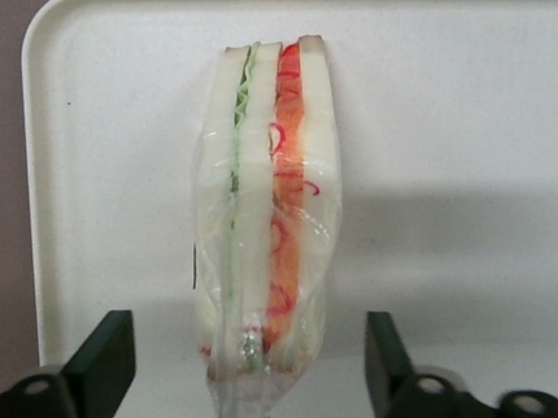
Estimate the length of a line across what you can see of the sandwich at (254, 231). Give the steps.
True size ≈ 4.9 cm
Endpoints: (195, 231), (338, 231)
Size in pixels = 338 - 195 = 143 px
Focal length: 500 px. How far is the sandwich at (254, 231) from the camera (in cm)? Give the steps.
Depth = focal length × true size / size in pixels = 500 × 4.9 / 143 = 17.1 cm
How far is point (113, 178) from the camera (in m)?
0.247
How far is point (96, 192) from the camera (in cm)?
24.8
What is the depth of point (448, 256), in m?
0.248
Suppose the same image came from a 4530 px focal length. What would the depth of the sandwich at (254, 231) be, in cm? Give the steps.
Depth = focal length × true size / size in pixels = 4530 × 4.9 / 143 = 155.2 cm
